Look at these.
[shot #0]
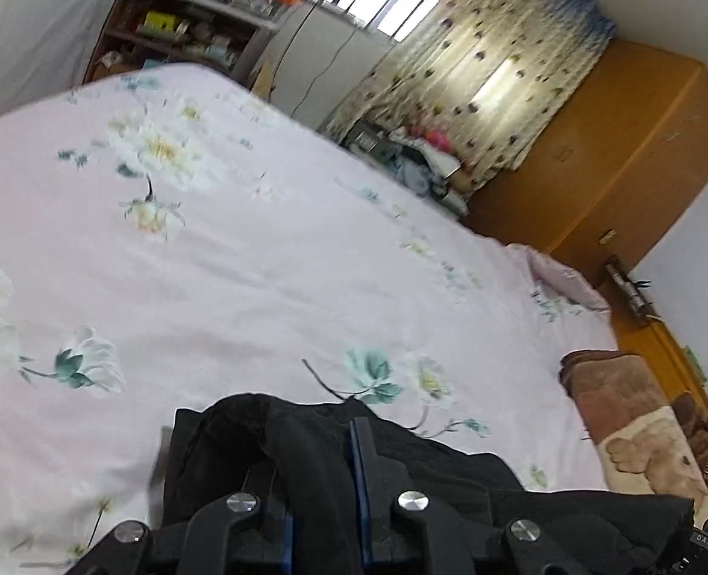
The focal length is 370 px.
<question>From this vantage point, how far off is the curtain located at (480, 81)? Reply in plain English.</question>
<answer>The curtain located at (480, 81) sits about 167.5 cm away.</answer>
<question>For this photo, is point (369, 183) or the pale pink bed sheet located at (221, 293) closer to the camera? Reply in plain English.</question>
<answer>The pale pink bed sheet located at (221, 293), by the look of it.</answer>
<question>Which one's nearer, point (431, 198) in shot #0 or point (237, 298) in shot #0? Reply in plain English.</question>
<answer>Should be point (237, 298) in shot #0.</answer>
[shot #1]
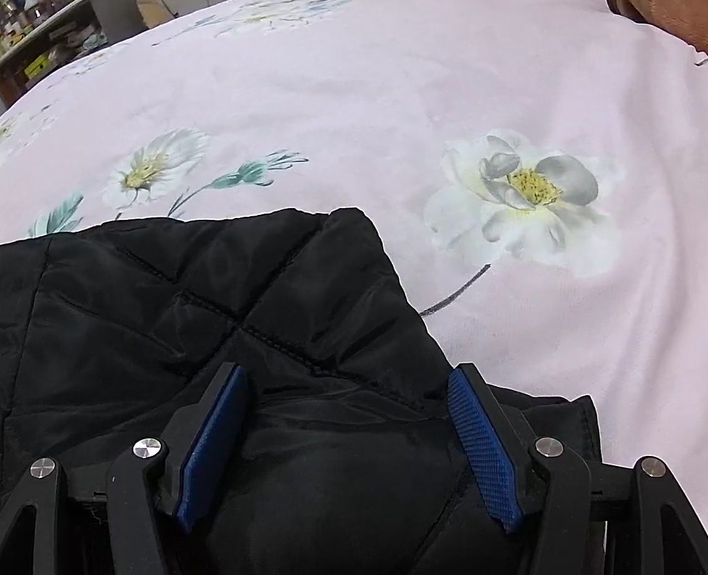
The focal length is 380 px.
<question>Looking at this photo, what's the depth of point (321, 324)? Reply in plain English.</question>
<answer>12.7 cm from the camera.</answer>
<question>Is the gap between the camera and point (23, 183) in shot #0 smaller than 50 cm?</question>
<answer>Yes</answer>
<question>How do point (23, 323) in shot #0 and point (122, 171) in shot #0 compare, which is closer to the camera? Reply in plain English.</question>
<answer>Point (23, 323) in shot #0 is closer.</answer>
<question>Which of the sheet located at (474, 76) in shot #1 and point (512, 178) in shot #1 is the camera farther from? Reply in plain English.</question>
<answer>Probably the sheet located at (474, 76) in shot #1.</answer>
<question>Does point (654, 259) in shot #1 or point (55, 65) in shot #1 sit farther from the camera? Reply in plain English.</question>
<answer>Point (55, 65) in shot #1 is the more distant one.</answer>
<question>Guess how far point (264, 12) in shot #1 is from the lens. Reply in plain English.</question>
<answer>About 50.8 cm.</answer>
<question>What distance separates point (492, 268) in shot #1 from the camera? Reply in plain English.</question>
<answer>The depth is 14.9 cm.</answer>
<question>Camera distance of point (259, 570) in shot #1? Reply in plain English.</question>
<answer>Depth: 7.6 cm.</answer>
